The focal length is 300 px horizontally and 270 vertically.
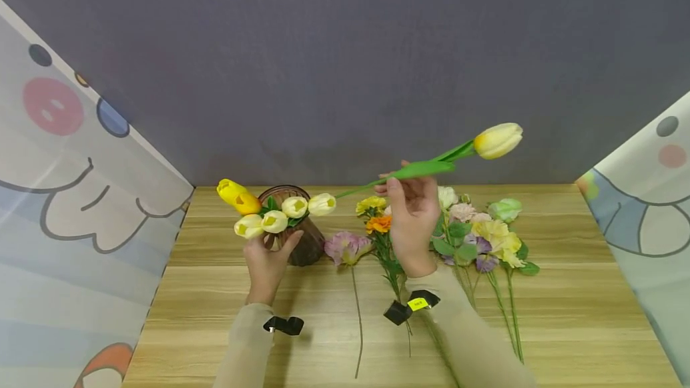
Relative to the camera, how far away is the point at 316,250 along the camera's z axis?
64.5 cm

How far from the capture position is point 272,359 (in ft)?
1.811

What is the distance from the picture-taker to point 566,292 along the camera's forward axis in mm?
592

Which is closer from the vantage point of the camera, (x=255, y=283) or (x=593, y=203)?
(x=255, y=283)

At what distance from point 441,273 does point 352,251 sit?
0.939ft

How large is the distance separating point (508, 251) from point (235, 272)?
0.604 m

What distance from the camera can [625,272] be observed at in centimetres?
59.7

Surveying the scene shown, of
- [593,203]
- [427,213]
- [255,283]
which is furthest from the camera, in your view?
[593,203]

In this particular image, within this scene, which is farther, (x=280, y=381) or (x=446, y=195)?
(x=446, y=195)

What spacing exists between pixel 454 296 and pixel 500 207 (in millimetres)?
397

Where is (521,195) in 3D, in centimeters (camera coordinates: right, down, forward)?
(45.3, 0.5, 74.8)

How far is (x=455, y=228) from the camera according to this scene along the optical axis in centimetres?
63.3

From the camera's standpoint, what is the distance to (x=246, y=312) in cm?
46.4

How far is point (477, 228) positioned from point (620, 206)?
31.8 centimetres

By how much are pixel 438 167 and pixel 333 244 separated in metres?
0.387

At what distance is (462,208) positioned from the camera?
0.677m

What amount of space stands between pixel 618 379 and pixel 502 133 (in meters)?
0.582

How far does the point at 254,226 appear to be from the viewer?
0.386 m

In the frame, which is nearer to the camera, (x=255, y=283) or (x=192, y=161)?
(x=255, y=283)

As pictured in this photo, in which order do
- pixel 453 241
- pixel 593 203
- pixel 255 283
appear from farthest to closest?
pixel 593 203 > pixel 453 241 > pixel 255 283

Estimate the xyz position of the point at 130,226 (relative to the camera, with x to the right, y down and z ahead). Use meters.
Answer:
(-0.403, 0.069, 0.587)

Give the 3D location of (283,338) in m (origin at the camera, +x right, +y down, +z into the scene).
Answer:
(-0.118, 0.312, 0.577)

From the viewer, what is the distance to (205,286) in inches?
25.98
